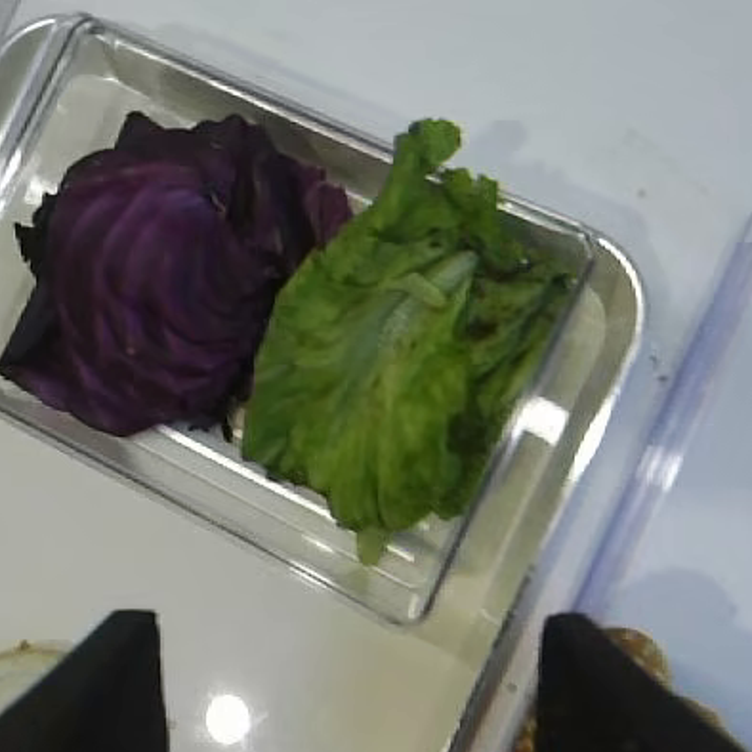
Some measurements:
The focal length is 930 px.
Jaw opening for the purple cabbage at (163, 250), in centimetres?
9.3 centimetres
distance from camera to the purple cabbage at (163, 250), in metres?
0.307 metres
